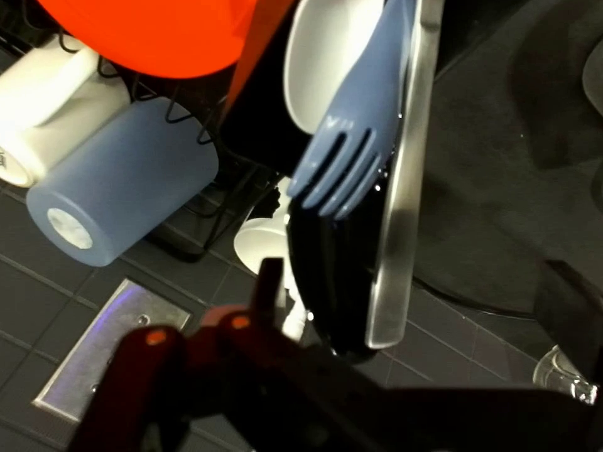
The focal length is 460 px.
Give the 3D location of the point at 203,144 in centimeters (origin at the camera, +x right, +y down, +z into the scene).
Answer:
(-7.7, -6.5, 37.2)

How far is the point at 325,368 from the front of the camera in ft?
0.29

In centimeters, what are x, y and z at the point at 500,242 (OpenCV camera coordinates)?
(18.9, 1.6, 42.6)

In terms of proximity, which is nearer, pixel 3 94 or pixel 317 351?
pixel 317 351

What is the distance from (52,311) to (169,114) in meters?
0.18

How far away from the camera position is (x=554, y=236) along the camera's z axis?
1.294 feet

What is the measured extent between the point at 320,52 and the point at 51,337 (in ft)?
1.08

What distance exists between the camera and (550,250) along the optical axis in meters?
0.41

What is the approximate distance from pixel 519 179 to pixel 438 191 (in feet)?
0.23

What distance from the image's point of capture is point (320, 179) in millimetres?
151

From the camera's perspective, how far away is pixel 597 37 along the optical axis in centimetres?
26.2

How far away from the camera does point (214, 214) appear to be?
43.2cm

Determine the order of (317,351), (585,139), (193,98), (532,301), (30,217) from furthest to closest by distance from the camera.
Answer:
(532,301) → (30,217) → (193,98) → (585,139) → (317,351)

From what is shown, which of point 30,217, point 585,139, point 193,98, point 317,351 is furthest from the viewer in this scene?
point 30,217

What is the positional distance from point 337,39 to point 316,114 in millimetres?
25

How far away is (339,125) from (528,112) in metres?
0.23

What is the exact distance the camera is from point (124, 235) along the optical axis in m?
0.33

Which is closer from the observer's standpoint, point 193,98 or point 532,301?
point 193,98

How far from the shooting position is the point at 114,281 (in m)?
0.40

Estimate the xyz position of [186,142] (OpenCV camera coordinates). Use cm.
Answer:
(-9.0, -6.5, 36.7)

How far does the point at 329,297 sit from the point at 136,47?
8.29 inches

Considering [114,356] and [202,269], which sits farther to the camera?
[202,269]

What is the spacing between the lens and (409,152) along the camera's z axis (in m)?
0.16
